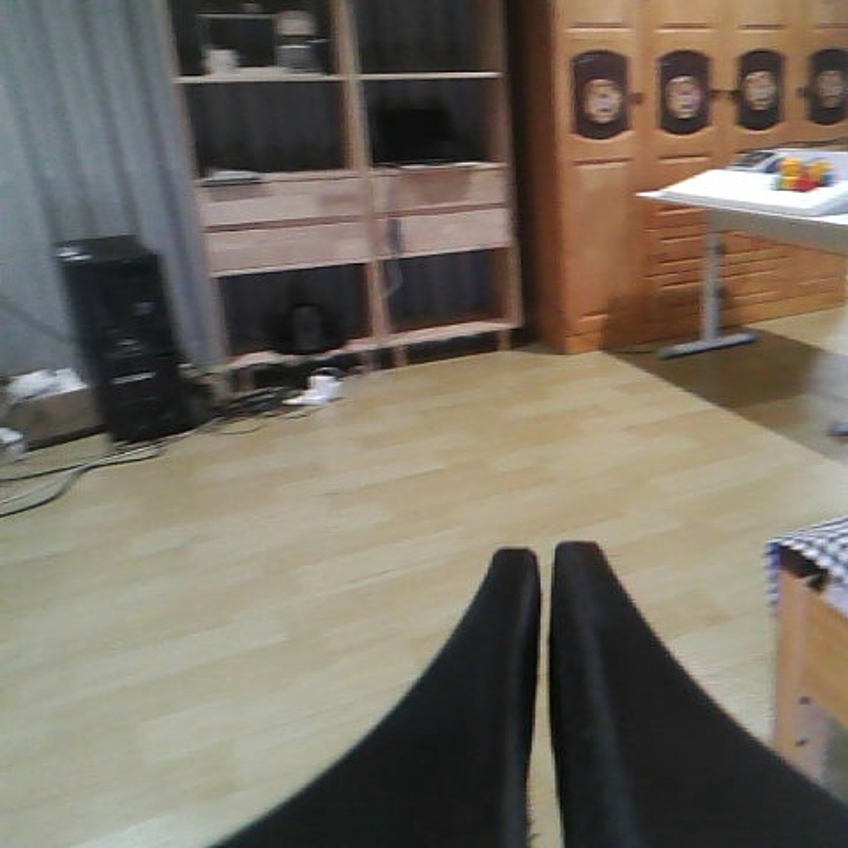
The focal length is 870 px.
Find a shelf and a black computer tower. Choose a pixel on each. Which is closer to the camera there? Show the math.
Shelf: pixel (355, 174), depth ≈ 331.2 cm
Black computer tower: pixel (124, 338), depth ≈ 280.1 cm
Compare the depths: 280.1 < 331.2
Closer: black computer tower
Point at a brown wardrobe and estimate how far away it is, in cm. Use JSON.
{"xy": [707, 143], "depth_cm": 377.4}
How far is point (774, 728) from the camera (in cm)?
135.6
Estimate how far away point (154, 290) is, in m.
2.815
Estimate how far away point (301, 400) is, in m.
3.214
